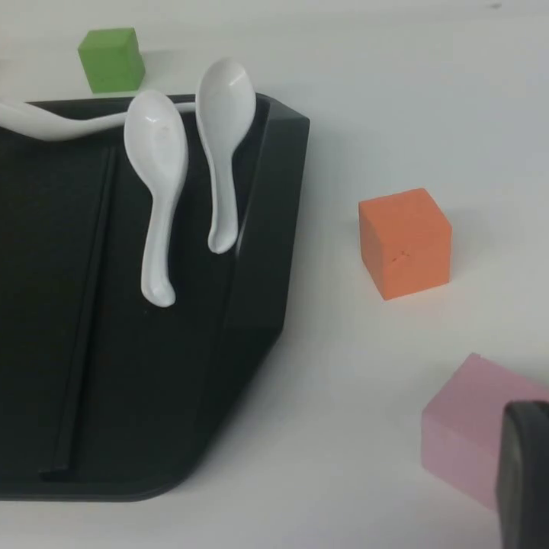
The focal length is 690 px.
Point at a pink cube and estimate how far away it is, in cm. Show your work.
Position in the image: (463, 410)
Opposite edges: (446, 482), (510, 371)
Size in the image = sqrt((510 - 446)^2 + (482 - 371)^2) = 128 px
Real size ≈ 4.5 cm
Distance = focal length * real size / size in the image = 690 * 4.5 / 128 = 24.3 cm
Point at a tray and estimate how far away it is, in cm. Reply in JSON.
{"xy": [20, 386], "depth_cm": 29.8}
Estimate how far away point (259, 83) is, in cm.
49.9
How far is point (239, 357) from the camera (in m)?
0.28
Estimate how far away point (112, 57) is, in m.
0.49
